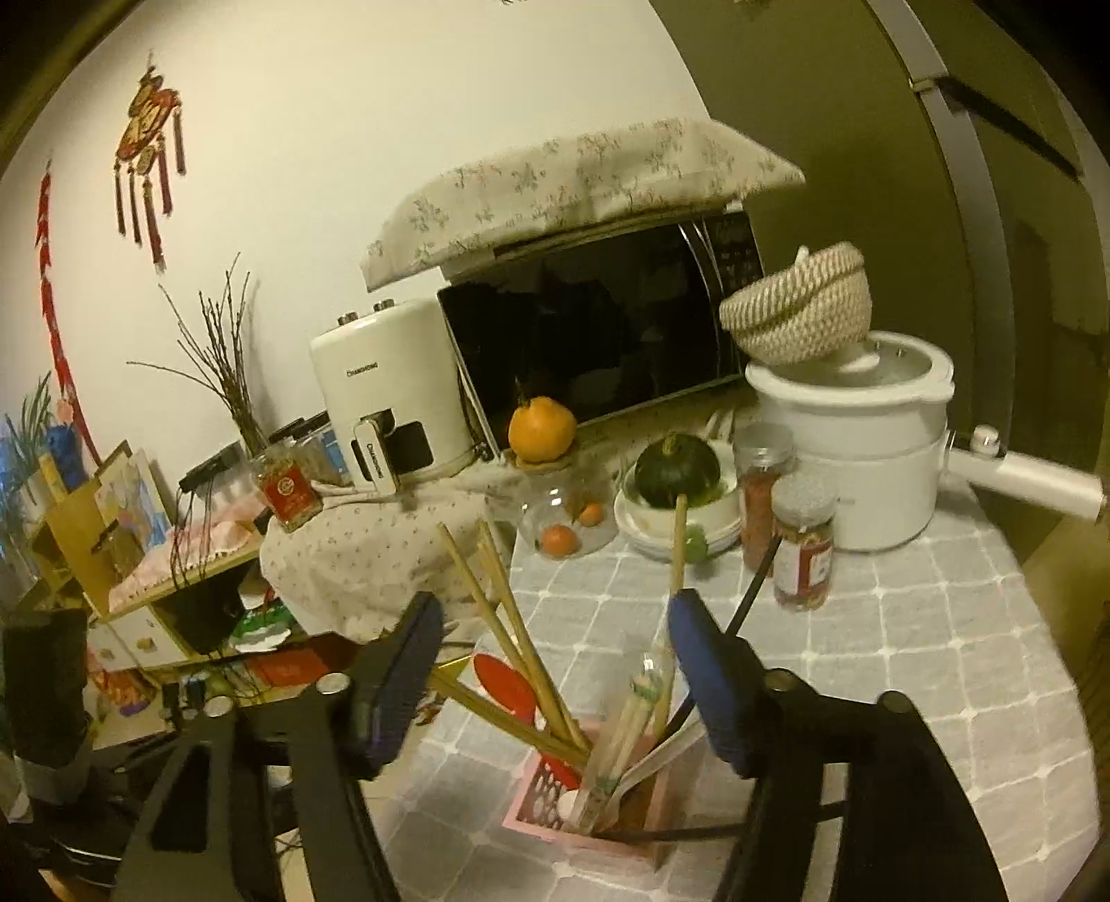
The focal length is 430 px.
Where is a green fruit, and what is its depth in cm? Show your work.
Position in the image: (676, 465)
Edges: (635, 471), (719, 471)
Size in the image = 719 - 635 = 84 px
True size ≈ 9.5 cm
Depth = focal length * true size / size in the image = 430 * 9.5 / 84 = 48.6 cm
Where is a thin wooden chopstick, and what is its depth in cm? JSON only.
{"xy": [494, 715], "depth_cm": 18.4}
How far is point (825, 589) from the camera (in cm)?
32.5
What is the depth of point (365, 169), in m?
0.63
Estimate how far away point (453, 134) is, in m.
0.62
